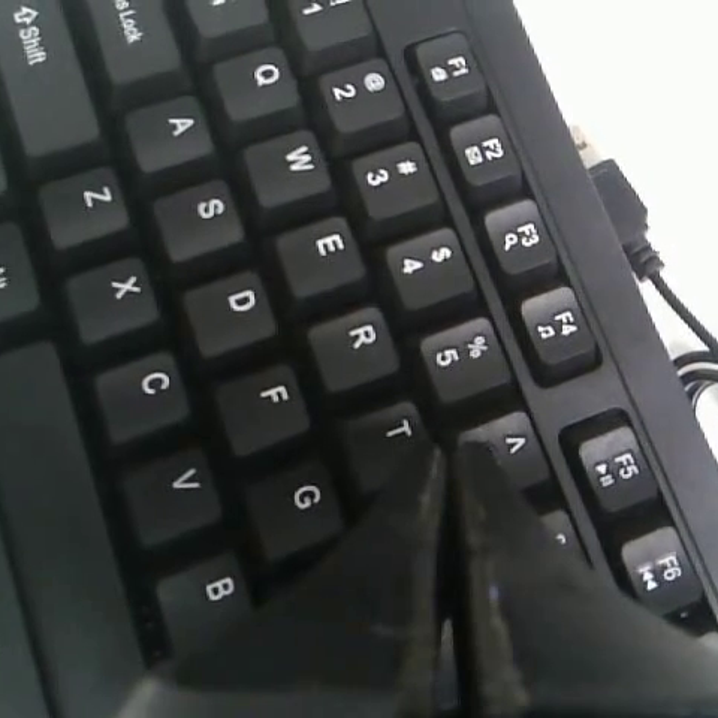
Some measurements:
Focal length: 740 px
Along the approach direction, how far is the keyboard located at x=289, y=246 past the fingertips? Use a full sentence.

Along where the gripper points, the separation between its tips and the keyboard located at x=289, y=246 is 37 millimetres.

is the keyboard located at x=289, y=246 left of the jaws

yep

